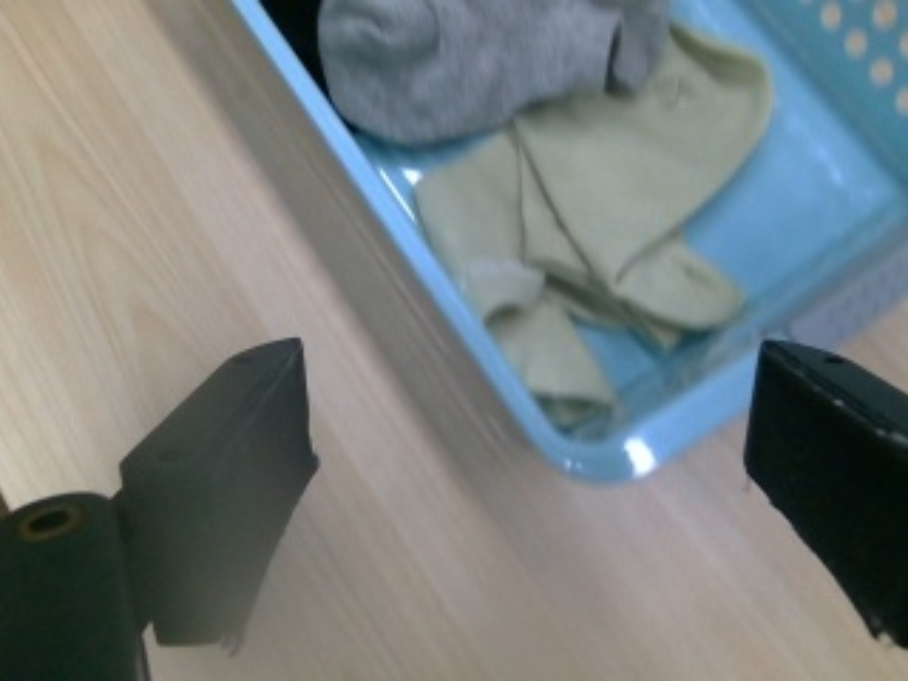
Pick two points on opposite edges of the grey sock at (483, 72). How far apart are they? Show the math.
Physical span ~ 12.8 cm
Endpoints: (324, 72), (648, 72)
Span in pixels = 648 - 324 = 324 px
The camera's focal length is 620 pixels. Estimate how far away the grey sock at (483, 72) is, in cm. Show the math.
Depth = focal length * physical span / span in pixels = 620 * 12.8 / 324 = 24.5 cm
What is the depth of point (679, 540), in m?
0.220
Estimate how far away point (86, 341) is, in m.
0.231
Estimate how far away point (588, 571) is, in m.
0.218
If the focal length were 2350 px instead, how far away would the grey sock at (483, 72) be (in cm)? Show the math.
Depth = focal length * physical span / span in pixels = 2350 * 12.8 / 324 = 92.8 cm
